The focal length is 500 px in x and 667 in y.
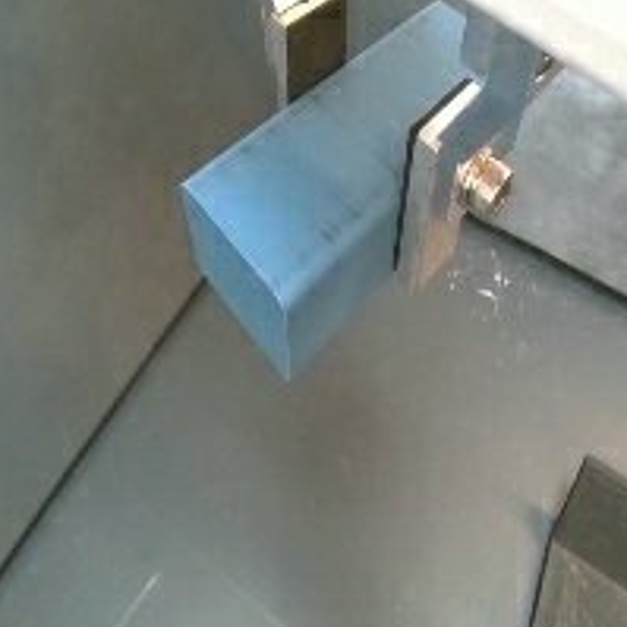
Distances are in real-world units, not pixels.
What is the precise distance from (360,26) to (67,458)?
0.307 metres

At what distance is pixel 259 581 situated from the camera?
0.265 m

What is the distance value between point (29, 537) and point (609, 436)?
1.120ft

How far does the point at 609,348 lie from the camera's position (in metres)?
0.325

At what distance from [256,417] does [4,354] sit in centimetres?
13.8

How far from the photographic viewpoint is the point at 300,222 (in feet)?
0.406

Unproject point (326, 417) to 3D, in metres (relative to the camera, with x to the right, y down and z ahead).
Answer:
(0.008, 0.048, 0.305)

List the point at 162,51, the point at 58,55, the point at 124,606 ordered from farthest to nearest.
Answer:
the point at 162,51 → the point at 58,55 → the point at 124,606

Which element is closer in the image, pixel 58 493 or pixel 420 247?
pixel 420 247

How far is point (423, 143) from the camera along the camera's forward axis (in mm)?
112

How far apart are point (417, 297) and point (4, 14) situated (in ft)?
0.901

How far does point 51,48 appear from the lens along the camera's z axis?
281mm

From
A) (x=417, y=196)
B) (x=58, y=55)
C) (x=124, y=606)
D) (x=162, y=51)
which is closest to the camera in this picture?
(x=417, y=196)

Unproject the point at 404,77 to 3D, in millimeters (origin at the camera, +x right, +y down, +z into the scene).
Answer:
(28, -55, 151)

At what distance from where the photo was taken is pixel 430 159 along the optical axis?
0.368 feet

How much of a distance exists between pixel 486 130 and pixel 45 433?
26.1 cm

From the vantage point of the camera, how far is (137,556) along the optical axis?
0.890 ft

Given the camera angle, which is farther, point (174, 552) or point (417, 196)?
point (174, 552)

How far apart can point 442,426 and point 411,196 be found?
20.2 centimetres

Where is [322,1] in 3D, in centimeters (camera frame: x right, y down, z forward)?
(0.3, -6.7, 13.9)

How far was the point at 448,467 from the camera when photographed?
291mm

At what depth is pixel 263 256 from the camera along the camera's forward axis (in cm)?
11.9

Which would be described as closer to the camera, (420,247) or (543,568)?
(420,247)
